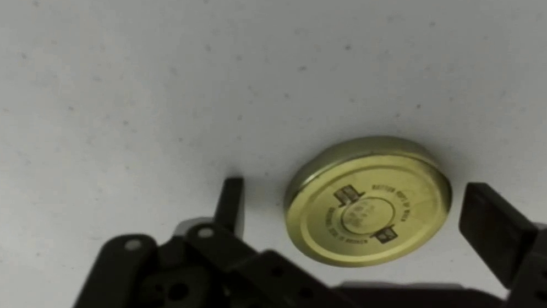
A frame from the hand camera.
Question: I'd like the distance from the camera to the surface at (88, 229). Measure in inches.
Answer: Maybe 6.6 in.

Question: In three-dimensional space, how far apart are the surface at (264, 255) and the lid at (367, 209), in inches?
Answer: Close to 2.9 in.

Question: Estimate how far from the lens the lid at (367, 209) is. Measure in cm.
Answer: Maybe 15.9 cm.

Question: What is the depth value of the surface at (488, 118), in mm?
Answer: 147 mm from the camera.

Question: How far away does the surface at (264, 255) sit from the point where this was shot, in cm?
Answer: Roughly 9.7 cm from the viewpoint.

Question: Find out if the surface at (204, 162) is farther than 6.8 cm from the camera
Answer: yes

